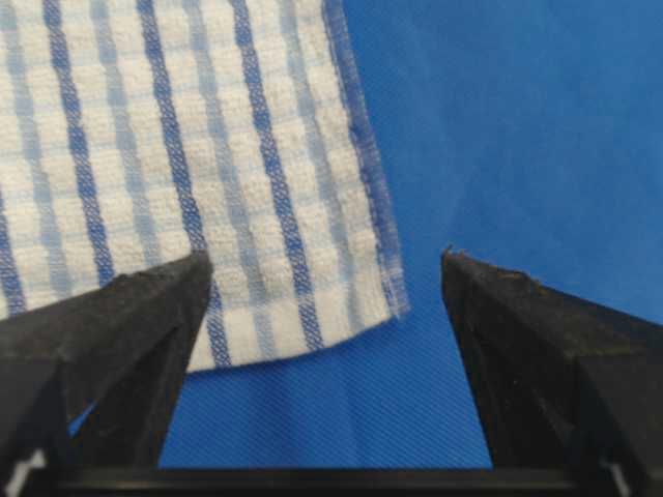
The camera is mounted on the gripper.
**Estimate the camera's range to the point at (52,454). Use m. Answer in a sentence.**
The camera is separated from the point at (52,454) by 0.090 m.

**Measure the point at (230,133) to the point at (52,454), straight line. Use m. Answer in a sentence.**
The segment joining the point at (230,133) and the point at (52,454) has a length of 0.144 m.

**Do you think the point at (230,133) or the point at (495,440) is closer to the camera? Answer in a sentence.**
For the point at (230,133) versus the point at (495,440), closer to the camera is the point at (495,440).

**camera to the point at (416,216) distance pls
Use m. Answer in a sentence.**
The scene depth at the point at (416,216) is 0.217 m.

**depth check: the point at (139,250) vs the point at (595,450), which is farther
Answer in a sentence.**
Of the two, the point at (139,250) and the point at (595,450), the farther is the point at (139,250).

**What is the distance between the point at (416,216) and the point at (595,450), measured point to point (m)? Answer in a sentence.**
As the crow flies, the point at (416,216) to the point at (595,450) is 0.133 m.

